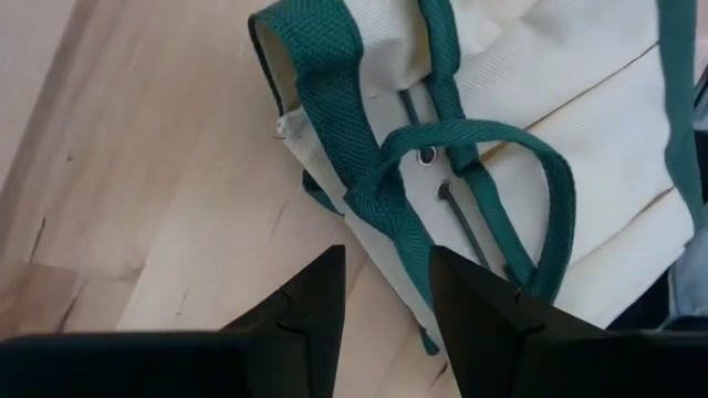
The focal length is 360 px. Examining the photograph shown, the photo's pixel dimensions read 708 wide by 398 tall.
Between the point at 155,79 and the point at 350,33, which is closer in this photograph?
the point at 350,33

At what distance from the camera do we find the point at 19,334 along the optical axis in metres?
0.127

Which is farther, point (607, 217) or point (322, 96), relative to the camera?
point (607, 217)

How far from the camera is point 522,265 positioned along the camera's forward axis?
16.4 centimetres

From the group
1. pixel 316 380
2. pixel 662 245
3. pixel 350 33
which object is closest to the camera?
pixel 316 380

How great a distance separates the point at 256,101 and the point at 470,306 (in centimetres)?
10.9

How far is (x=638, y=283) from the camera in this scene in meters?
0.183

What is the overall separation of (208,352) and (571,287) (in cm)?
18.6

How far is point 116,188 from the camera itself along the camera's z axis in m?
0.127

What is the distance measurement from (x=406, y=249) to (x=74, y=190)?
0.121m

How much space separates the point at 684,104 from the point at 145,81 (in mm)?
247

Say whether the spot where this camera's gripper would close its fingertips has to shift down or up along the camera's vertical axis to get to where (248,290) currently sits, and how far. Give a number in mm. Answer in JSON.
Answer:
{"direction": "down", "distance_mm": 20}

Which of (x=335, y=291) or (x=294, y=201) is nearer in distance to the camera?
(x=335, y=291)

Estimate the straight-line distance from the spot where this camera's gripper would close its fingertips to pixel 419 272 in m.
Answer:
0.043

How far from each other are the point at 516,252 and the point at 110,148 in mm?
167

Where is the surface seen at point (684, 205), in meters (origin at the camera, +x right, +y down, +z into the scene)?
(0.174, 0.001, 0.188)

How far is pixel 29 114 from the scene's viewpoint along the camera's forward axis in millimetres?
112

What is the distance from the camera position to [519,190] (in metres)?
0.155

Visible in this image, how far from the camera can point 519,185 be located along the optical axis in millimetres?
155

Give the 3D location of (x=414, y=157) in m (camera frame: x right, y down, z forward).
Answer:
(0.023, -0.018, 0.144)

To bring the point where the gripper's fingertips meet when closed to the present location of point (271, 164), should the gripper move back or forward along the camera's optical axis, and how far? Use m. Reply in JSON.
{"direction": "forward", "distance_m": 0.039}

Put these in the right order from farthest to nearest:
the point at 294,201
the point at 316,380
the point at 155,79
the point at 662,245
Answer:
the point at 662,245, the point at 294,201, the point at 155,79, the point at 316,380

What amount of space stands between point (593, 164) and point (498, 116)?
0.058 metres

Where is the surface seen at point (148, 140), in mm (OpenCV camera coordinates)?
(-75, -22, 128)

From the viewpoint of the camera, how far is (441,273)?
9.0 cm

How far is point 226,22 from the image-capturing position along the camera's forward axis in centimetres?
12.7

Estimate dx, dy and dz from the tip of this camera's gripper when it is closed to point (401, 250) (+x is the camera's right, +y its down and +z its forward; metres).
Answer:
(0.007, 0.000, 0.033)
